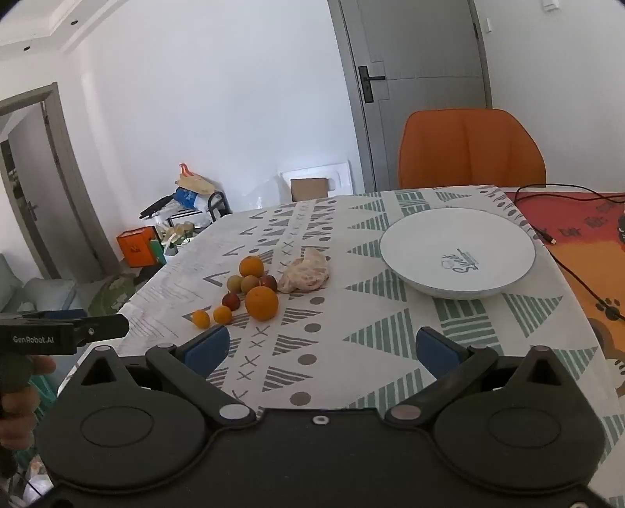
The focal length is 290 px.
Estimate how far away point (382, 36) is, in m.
1.309
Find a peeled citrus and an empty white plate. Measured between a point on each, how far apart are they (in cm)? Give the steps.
Peeled citrus: pixel (305, 270), depth ~ 38.0 cm
Empty white plate: pixel (457, 251), depth ~ 38.0 cm
Difference in the image plane ~ 21.4 cm
Depth difference = 38.0 - 38.0 = 0.0 cm
Total distance = sqrt(difference in the image plane**2 + depth difference**2) = sqrt(21.4**2 + 0.0**2) = 21.4 cm
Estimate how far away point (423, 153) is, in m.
0.765
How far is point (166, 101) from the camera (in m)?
1.695
